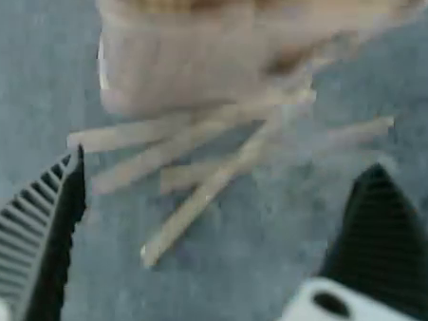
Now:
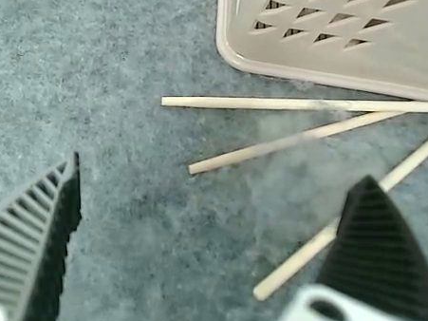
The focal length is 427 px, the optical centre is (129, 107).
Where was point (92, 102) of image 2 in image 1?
hidden
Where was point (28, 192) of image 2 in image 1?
on the gripper
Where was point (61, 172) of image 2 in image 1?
on the gripper
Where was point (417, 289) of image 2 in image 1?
on the gripper
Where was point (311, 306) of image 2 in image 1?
on the gripper
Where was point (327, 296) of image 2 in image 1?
on the gripper
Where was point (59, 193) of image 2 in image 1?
on the gripper
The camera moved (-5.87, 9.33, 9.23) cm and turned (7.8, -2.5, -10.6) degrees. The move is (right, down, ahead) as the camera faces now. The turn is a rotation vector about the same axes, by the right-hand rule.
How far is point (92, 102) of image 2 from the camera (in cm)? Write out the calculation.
In image 1: hidden, so can't triangulate
Depth: about 20.6 cm
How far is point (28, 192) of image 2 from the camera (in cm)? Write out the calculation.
In image 1: it moves with the camera, so can't triangulate
Depth: about 10.7 cm
